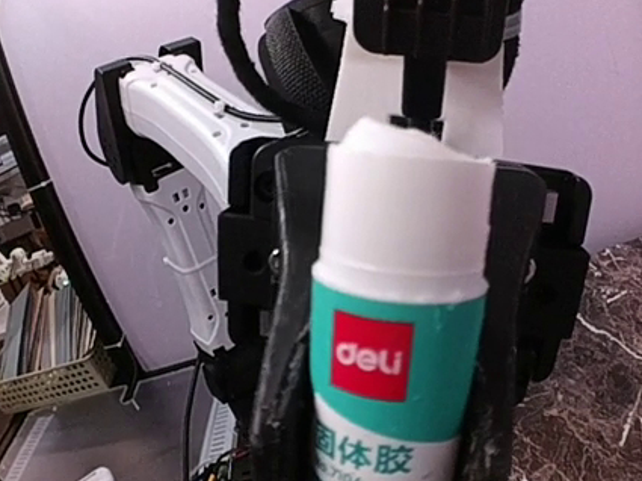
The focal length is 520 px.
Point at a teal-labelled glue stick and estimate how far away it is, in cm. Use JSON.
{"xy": [401, 285], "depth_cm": 5.9}
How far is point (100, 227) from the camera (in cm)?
71.4
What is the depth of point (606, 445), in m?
0.448
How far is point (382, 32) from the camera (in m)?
0.111
